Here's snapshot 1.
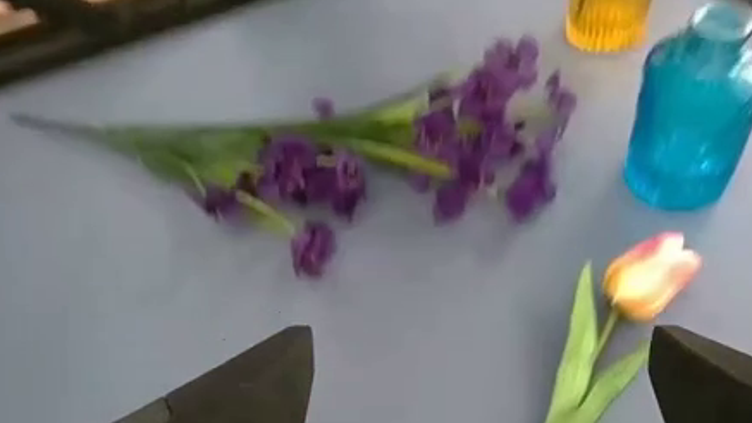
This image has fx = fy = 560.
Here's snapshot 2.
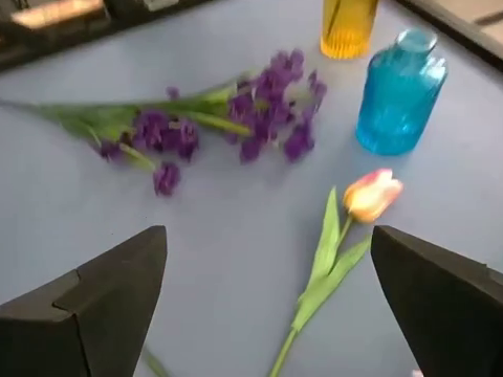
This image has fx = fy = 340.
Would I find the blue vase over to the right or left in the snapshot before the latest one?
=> Right.
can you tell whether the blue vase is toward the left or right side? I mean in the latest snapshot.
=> Right.
